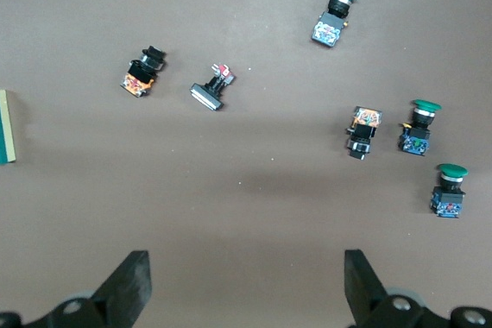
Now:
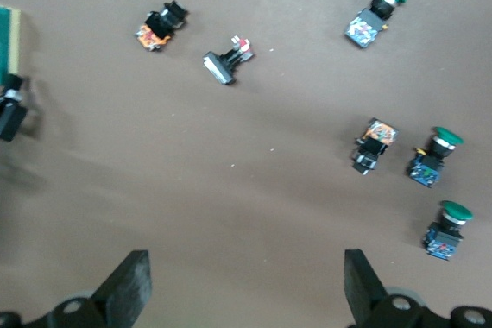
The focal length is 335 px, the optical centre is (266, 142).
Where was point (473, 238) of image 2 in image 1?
[474, 191]
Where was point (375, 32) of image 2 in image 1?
[338, 30]
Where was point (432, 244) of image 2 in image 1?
[440, 207]
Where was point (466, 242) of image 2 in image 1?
[469, 196]
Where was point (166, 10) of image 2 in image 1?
[145, 56]
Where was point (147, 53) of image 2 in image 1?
[136, 100]
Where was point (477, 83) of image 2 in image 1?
[438, 53]
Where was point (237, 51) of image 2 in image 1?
[219, 77]
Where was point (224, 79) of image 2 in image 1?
[214, 106]
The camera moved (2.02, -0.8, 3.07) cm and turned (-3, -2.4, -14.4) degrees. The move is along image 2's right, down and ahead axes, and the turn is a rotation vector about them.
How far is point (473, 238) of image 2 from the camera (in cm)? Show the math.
Same point in image 1: (474, 191)
Lens distortion: small
With the camera's turn undone = (474, 191) rotated by (3, 2.4, 14.4) degrees = (474, 227)
Parallax in y = 227 - 238 = -11 px
Pixels from centre = 227 - 142 = 85 px
Depth = (focal length * move down - pixels from centre * move ahead) / parallax = (335 * (-0.8) - 85 * 3.07) / (-11) = (-268 - 260.95) / (-11) = -528.95 / (-11) = 48.1 cm
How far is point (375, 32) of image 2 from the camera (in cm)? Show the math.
Same point in image 1: (338, 30)
Lens distortion: small
With the camera's turn undone = (338, 30) rotated by (3, 2.4, 14.4) degrees = (383, 33)
Parallax in x = 383 - 375 = 8 px, too small to triangulate
Depth by eye ~ 42.1 cm
